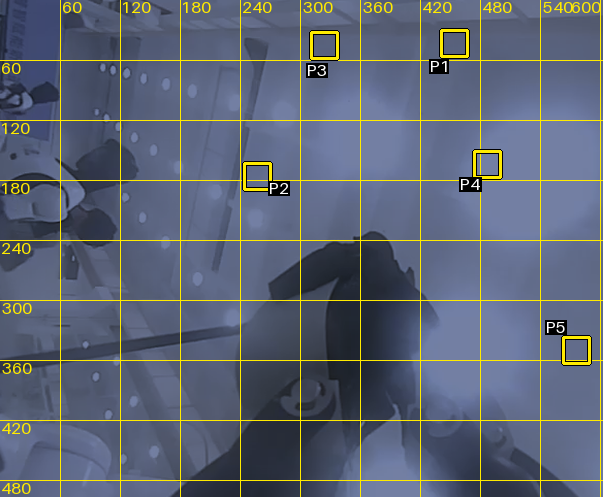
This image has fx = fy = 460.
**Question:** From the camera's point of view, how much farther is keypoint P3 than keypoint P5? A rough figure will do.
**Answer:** 8 feet

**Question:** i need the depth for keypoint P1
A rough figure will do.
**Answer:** 15 feet

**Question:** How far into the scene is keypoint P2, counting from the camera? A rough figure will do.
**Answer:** 21 feet

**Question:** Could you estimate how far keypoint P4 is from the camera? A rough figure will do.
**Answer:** 14 feet

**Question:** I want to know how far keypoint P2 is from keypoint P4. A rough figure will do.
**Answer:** 10 feet

